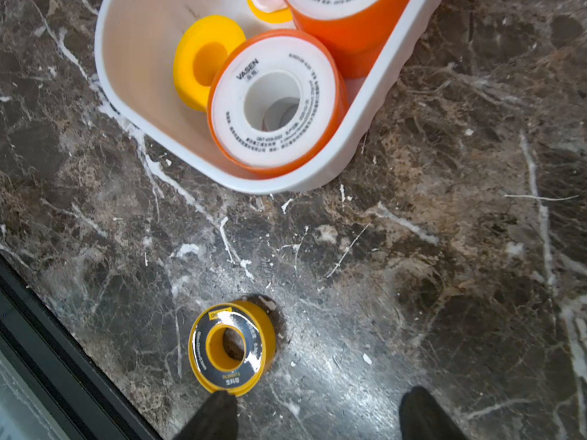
Question: Operator check: the white storage box @ (154,2) left or right of TCP?
Answer: left

Question: So is the sealing tape spool @ (267,109) left of the fingers, or right of them?
Answer: left

Question: To point the jaws dead-on at the orange-white spool @ (347,6), how much should they move horizontally and vertically in the tool frame, in meters?
Answer: 0.013 right / 0.115 up

Question: Measured only along the gripper's pointing direction, how far away from the fingertips is the white storage box @ (154,2), in meters? Leave out the unit.
Answer: 0.161

Question: how much distance between gripper fingers and the yellow spool @ (214,37)
[meters] Leave out the unit.
Answer: 0.207

Question: Suppose you drive the end effector forward by 0.06 m. Would you still come up short of the sealing tape spool @ (267,109)? Answer yes or no.
Answer: Yes

Question: From the tips of the fingers, how far forward along the approach axis is the orange-white spool @ (347,6), in meters? Leave out the unit.
Answer: 0.111

